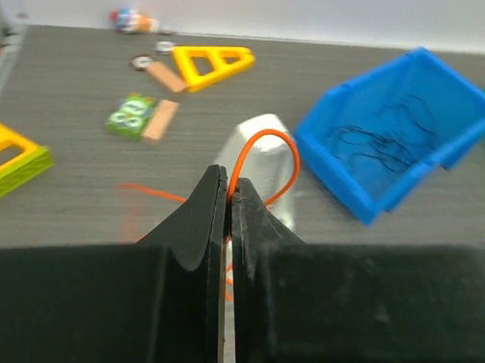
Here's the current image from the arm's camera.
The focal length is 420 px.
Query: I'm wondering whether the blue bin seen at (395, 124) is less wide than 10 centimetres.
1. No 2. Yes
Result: 1.
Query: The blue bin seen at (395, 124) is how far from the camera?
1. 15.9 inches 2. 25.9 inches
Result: 2.
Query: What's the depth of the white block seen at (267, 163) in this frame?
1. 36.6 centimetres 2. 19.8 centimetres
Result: 1.
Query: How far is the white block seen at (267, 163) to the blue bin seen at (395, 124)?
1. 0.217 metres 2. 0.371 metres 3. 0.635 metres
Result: 2.
